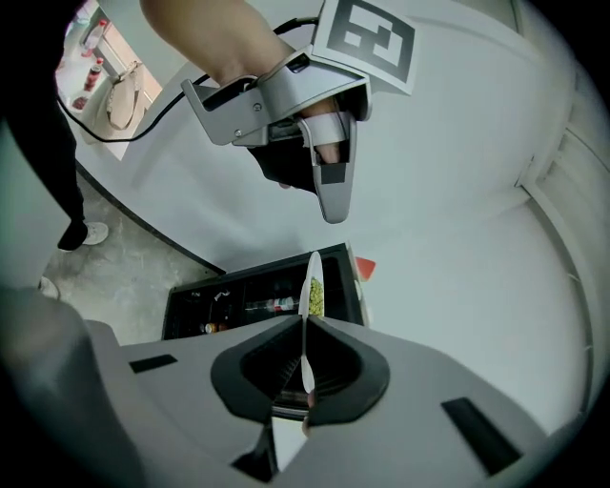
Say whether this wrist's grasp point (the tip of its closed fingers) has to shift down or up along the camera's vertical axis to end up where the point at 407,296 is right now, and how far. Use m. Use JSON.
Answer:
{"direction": "down", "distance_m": 0.203}

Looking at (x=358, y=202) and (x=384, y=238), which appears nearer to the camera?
(x=358, y=202)

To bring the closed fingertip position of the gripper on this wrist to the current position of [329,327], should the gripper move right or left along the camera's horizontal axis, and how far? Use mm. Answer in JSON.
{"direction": "right", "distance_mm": 22}

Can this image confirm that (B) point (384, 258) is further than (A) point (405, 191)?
Yes

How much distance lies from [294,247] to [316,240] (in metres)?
0.147

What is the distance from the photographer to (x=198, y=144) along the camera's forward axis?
14.20 inches

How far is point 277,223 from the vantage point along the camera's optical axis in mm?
690

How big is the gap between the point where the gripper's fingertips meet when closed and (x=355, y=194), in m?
0.559

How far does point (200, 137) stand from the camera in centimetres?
34.4

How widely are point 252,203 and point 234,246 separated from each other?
37.6 centimetres

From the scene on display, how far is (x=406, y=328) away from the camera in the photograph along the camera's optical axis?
53.4cm

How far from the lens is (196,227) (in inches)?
26.96

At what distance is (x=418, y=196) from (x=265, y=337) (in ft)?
2.518

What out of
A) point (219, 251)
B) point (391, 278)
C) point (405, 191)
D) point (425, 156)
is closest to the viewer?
point (425, 156)

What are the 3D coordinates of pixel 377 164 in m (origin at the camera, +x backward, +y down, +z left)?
(-0.443, -0.288, -0.257)

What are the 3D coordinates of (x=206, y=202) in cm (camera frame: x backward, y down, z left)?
(-56.1, -19.2, 44.9)

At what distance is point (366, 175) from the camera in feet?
1.585

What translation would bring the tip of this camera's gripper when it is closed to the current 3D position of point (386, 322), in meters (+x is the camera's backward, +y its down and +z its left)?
(-0.476, 0.316, -0.390)

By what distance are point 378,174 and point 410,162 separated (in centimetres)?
13.2

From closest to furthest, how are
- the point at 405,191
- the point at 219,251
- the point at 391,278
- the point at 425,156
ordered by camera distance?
the point at 425,156 → the point at 405,191 → the point at 391,278 → the point at 219,251

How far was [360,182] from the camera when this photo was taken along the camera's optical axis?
507mm

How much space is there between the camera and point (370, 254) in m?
0.773

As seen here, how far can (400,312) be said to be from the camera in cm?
58.0

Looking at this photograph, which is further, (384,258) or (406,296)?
(384,258)

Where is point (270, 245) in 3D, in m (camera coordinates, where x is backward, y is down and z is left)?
(-0.835, 0.003, 0.211)

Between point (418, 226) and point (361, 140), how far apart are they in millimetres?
631

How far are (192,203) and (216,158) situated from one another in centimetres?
28.3
